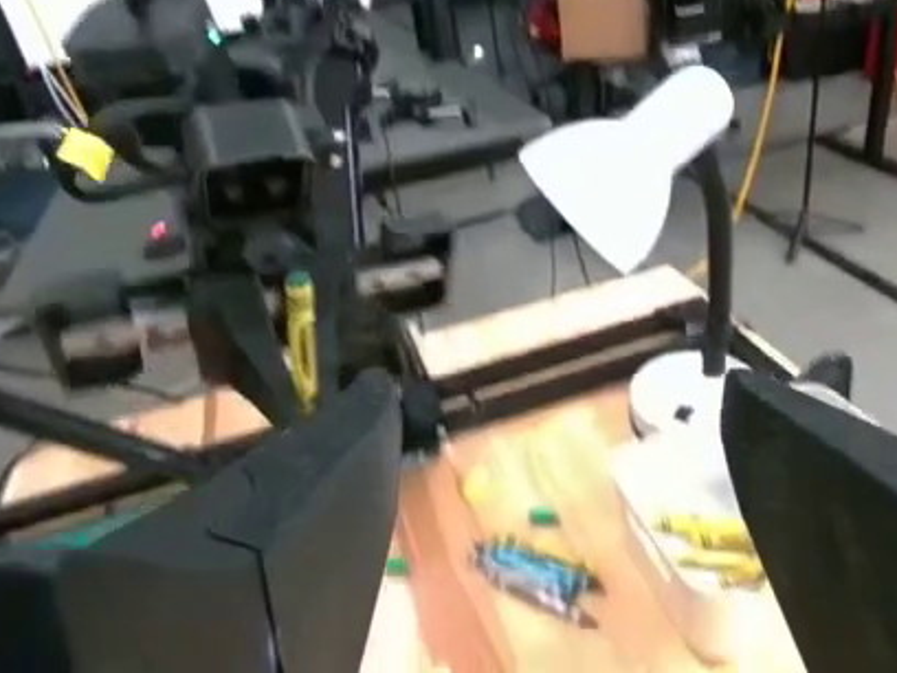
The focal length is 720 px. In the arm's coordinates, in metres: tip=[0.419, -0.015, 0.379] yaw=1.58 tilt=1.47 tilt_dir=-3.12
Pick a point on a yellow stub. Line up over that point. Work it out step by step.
Yellow stub: at (80, 141)
Where the gripper would land: below the picture
Error right in the picture ≈ -0.202 m
Error up in the picture ≈ 0.221 m
Picture right, in the arm's axes = (cos(yaw), sin(yaw)) = (cos(1.58), sin(1.58)) = (-0.009, 1.000)
Picture up, in the arm's axes = (-sin(yaw), cos(yaw)) = (-1.000, -0.009)
Move = error right * picture right + error up * picture up = -0.202 * (-0.009, 1.000) + 0.221 * (-1.000, -0.009) = (-0.219, -0.204) m
New position = tip + move = (0.419, -0.015) + (-0.219, -0.204) = (0.200, -0.219) m
Distance to move = sqrt((-0.219)^2 + (-0.204)^2) = 0.299 m
Already lined up (within 0.02 m)? 0.299 >= 0.02, so no
